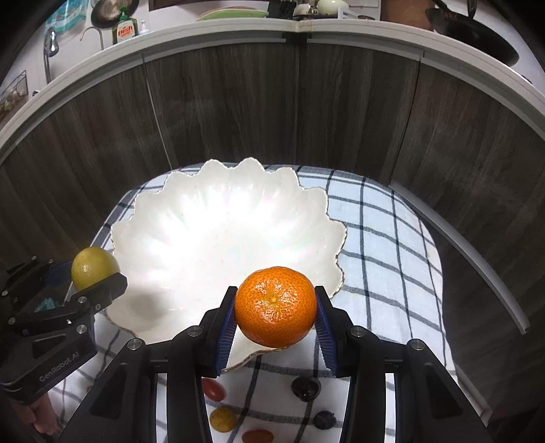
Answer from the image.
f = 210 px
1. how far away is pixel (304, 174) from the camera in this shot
Its depth is about 375 mm.
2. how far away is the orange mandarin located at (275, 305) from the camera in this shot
Its depth is about 89 mm.
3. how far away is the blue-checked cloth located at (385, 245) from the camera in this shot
Its depth is about 270 mm.
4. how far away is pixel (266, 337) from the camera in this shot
Its depth is about 86 mm.
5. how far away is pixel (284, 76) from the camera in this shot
Its depth is about 503 mm.
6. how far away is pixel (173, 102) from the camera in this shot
Its depth is about 393 mm.
